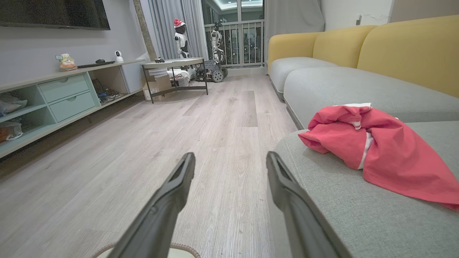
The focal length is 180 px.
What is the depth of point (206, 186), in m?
0.86
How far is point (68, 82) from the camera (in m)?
1.40
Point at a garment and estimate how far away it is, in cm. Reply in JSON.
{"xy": [403, 166], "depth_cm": 27.8}
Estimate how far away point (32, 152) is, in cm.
137.7
